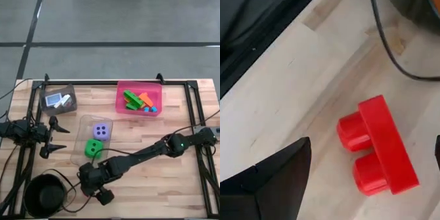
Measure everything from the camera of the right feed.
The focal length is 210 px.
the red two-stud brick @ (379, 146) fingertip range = 2.9 centimetres
